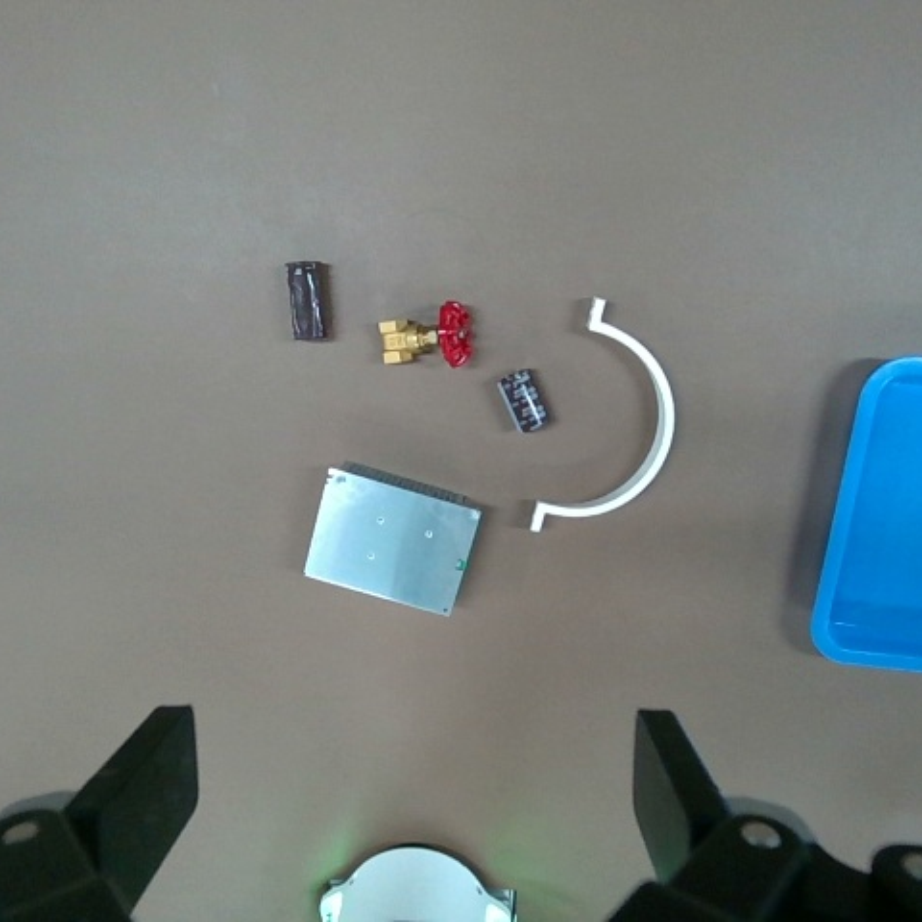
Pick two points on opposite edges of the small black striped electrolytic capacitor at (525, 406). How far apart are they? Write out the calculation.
True size ≈ 5.2 cm
Edge pixels: (513, 371), (534, 430)
Size in the image = √((534 - 513)² + (430 - 371)²) = 63 px
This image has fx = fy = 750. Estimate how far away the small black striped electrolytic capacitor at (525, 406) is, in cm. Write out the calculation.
Depth = focal length × true size / size in the image = 750 × 5.2 / 63 = 61.9 cm
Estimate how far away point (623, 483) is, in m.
0.640
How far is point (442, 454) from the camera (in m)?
0.643
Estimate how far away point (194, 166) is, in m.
0.600
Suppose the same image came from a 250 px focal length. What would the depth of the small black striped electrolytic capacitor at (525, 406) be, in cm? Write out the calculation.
Depth = focal length × true size / size in the image = 250 × 5.2 / 63 = 20.6 cm
